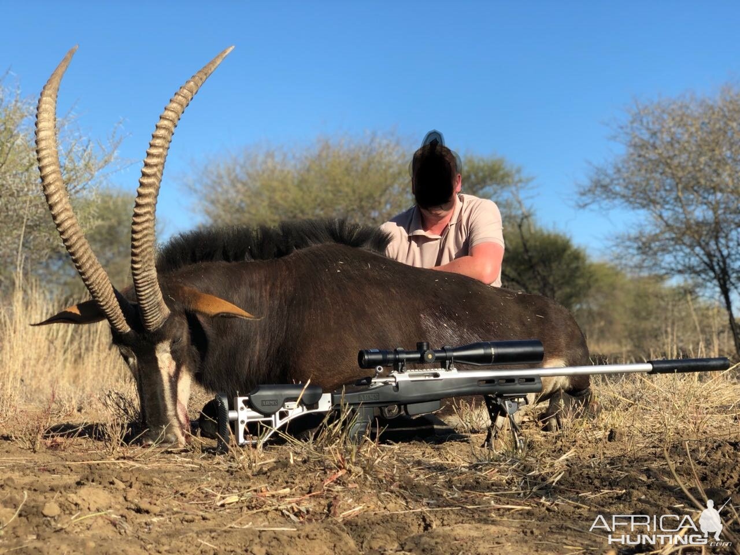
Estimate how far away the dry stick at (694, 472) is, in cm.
314.5
